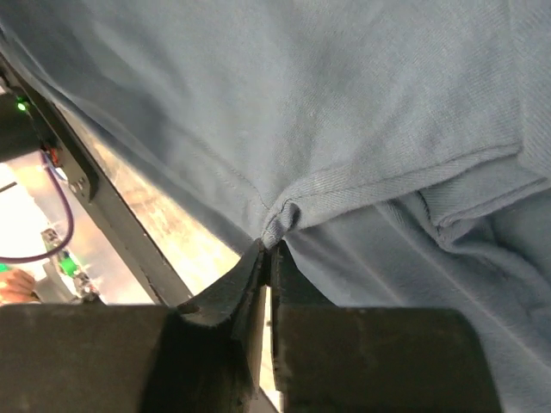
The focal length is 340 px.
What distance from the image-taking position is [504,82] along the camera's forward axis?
69 mm

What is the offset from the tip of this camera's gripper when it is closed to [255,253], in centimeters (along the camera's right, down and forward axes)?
(-0.5, -0.1, -2.6)

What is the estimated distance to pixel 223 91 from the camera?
0.459ft

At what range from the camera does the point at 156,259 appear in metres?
0.33

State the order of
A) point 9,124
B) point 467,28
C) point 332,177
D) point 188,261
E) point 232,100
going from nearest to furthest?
point 467,28 < point 332,177 < point 232,100 < point 188,261 < point 9,124

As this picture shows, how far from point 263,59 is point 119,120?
4.27 inches

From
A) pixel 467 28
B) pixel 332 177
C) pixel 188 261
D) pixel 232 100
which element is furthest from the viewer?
pixel 188 261

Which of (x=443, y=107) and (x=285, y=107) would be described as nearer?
(x=443, y=107)

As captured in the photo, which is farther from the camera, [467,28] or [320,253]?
[320,253]

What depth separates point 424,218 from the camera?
95 millimetres

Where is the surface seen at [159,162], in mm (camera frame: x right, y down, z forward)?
(-68, -23, 186)

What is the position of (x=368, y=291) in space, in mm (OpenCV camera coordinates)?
(37, 37, 145)

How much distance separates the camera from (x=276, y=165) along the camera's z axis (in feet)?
0.45

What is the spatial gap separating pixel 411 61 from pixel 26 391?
9.2 centimetres

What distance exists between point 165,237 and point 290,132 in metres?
0.20

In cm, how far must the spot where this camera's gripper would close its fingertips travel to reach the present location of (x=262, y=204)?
2.0

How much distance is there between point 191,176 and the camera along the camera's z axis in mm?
178

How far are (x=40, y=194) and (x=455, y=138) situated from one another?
75.4cm

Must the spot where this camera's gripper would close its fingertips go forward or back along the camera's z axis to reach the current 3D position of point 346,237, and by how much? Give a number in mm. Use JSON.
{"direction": "back", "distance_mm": 19}

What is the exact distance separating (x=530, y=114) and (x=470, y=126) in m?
0.01

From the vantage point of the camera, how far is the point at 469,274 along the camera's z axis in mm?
99

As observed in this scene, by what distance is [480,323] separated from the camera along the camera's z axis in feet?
0.36

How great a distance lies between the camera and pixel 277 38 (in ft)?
0.35

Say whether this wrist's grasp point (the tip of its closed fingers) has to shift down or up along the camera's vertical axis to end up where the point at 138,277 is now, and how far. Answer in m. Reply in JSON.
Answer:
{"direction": "down", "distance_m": 0.068}

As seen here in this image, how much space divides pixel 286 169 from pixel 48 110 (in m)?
0.32

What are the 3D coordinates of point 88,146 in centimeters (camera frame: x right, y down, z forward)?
(-18.4, -5.5, 31.8)

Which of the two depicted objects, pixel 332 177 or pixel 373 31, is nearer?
pixel 373 31
